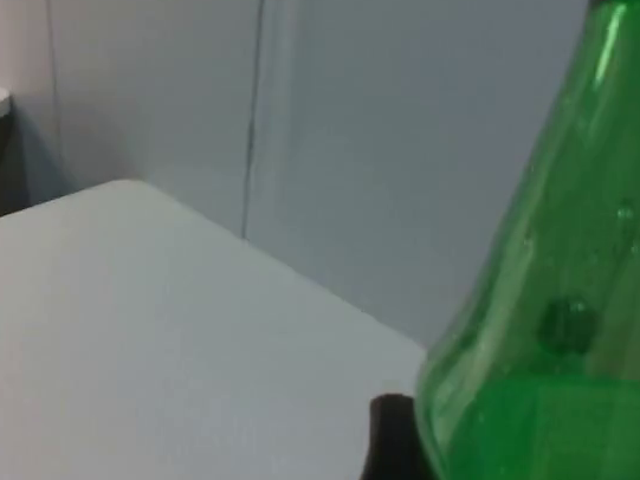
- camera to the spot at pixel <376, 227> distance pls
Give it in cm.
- The camera sees the spot at pixel <376, 227> at a depth of 70.1 centimeters.
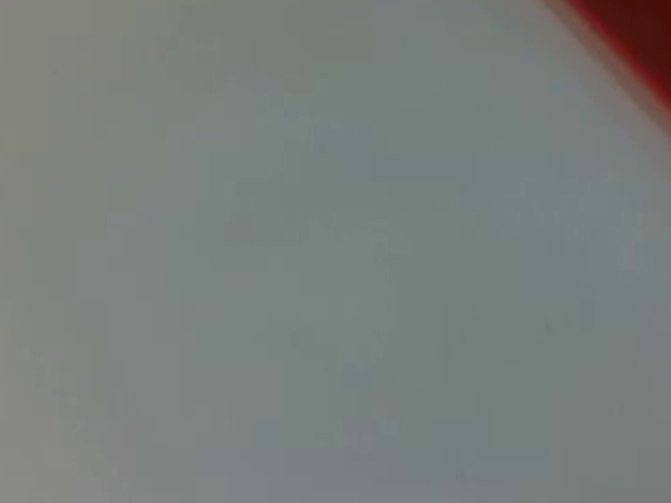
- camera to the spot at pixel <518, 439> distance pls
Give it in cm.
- The camera sees the spot at pixel <518, 439> at a depth of 46.4 centimeters.
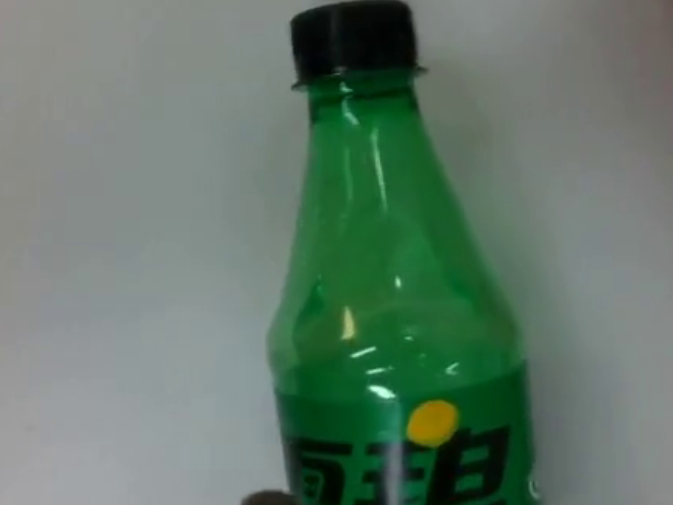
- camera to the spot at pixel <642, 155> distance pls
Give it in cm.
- The camera sees the spot at pixel <642, 155> at a depth of 25.4 centimeters.
